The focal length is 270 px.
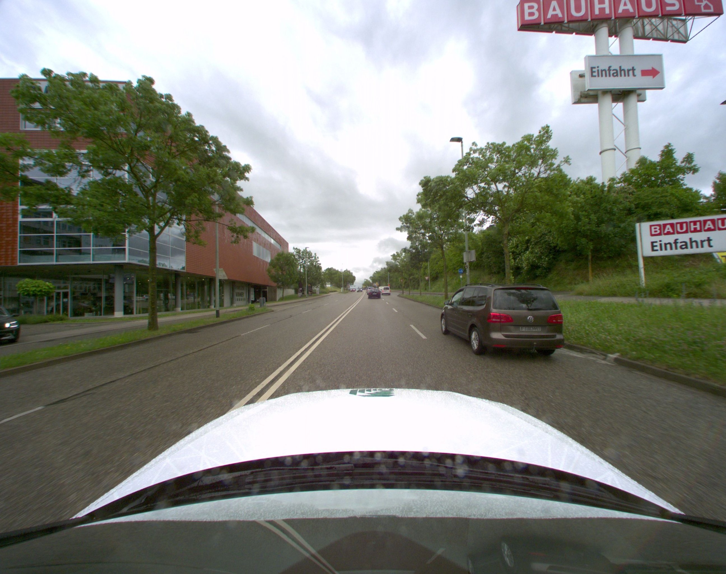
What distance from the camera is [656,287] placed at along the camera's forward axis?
36.3ft

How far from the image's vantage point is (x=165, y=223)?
12.2m

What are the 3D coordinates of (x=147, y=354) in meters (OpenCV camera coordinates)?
(-6.12, 1.88, 7.53)

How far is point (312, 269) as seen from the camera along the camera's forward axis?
58.9 meters

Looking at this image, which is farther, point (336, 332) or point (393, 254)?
point (393, 254)

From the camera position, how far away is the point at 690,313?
20.3ft

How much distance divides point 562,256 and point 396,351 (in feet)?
79.0

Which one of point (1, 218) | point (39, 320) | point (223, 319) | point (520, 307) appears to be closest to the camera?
point (520, 307)

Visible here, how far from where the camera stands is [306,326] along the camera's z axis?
11403 mm

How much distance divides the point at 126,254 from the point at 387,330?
21891 millimetres

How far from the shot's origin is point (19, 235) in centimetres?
1968

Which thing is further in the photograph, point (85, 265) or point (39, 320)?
point (85, 265)

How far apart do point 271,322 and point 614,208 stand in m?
23.9

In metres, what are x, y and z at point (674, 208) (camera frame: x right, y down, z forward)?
(21.80, -5.38, 19.34)

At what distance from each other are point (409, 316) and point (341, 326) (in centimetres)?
463

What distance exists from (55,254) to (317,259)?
4217 centimetres

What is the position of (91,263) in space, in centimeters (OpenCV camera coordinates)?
(-2025, -157, 1989)

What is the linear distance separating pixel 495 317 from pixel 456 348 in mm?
1664

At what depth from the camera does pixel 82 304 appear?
2787 centimetres

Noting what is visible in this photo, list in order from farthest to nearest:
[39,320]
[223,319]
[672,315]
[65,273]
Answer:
[65,273] > [39,320] > [223,319] > [672,315]

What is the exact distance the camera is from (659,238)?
1178 centimetres

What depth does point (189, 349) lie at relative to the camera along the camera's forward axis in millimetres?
7799

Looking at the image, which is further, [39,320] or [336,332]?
[39,320]
